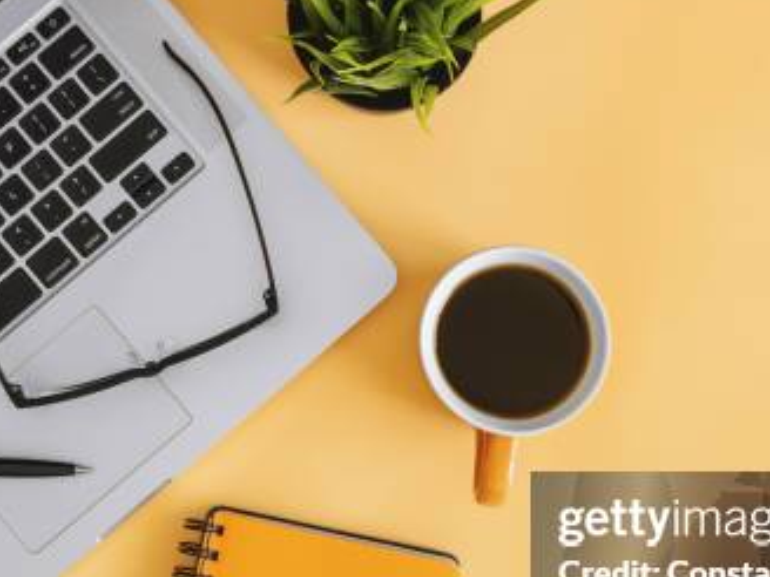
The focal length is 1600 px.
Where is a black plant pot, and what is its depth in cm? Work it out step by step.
Pixel: (390, 94)
Opposite edges: (292, 50), (454, 83)
Size in the image = √((454 - 292)² + (83 - 50)²) = 165 px
Real size ≈ 8.2 cm
Depth = focal length · real size / size in the image = 1600 · 8.2 / 165 = 79.5 cm
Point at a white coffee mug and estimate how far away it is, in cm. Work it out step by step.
Pixel: (512, 428)
Opposite edges: (489, 503), (534, 249)
Size in the image = √((534 - 489)² + (503 - 249)²) = 258 px
Real size ≈ 12.4 cm
Depth = focal length · real size / size in the image = 1600 · 12.4 / 258 = 76.9 cm
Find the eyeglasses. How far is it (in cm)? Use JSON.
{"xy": [125, 374], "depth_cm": 77.9}
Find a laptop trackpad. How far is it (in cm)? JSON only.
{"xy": [66, 430], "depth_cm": 79.0}
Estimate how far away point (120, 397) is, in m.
0.791
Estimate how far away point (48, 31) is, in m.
0.788
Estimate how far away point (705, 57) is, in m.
0.839
